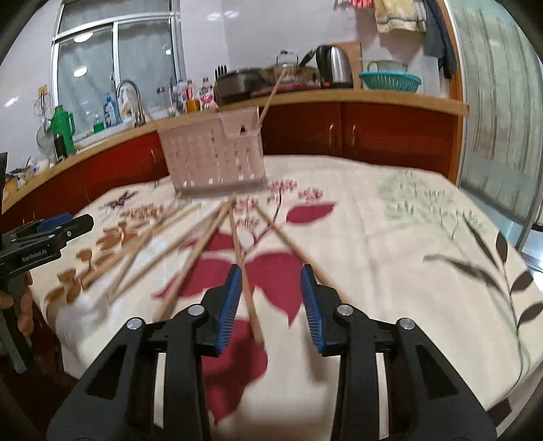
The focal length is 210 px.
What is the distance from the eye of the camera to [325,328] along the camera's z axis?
0.070 metres

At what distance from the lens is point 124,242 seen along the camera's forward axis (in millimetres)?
275

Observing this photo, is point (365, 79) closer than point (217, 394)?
No

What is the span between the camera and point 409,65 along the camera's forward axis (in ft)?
2.216

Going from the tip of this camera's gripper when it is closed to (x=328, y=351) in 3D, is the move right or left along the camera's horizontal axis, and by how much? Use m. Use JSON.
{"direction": "right", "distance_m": 0.019}

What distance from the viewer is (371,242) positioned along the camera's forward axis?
8.43 inches

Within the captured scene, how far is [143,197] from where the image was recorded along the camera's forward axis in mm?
439

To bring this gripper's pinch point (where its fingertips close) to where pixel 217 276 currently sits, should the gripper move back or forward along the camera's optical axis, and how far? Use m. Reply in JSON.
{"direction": "forward", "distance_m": 0.070}

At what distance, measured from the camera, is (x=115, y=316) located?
0.153 m

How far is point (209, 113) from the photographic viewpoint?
98.8 centimetres

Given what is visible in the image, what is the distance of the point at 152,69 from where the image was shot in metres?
1.175

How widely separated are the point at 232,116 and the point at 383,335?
38.5 centimetres

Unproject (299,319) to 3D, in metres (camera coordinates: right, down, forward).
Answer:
(0.022, 0.078, 0.148)

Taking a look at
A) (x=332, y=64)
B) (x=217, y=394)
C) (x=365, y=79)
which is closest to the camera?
(x=217, y=394)

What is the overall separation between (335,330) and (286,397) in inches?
2.99

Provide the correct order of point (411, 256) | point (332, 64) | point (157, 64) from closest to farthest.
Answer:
point (411, 256) → point (332, 64) → point (157, 64)

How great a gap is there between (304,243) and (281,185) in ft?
0.590

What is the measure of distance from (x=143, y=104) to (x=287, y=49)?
116.0cm

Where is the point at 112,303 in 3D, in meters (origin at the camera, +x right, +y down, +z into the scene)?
(-0.175, 0.094, 0.167)

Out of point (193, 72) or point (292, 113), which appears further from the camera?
point (193, 72)

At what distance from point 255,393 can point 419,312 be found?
13.9 centimetres

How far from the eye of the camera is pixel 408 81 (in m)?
0.579

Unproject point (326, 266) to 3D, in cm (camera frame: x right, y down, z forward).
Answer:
(5.3, 4.6, 19.4)

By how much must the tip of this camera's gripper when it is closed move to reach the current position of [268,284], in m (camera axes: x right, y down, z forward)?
(-0.004, 0.024, 0.055)

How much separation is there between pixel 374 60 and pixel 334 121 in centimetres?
48.4

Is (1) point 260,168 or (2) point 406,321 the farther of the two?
(1) point 260,168

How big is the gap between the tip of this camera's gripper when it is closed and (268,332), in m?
0.051
